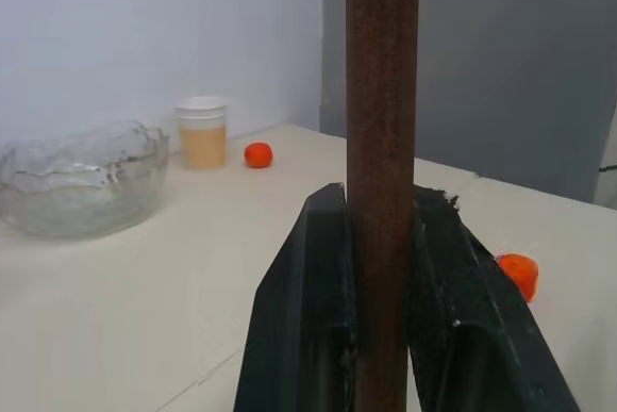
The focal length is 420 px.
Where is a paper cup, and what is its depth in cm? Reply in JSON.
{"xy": [200, 114], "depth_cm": 57.5}
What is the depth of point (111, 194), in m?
0.42
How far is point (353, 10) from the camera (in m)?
0.07
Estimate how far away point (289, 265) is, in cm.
6.6
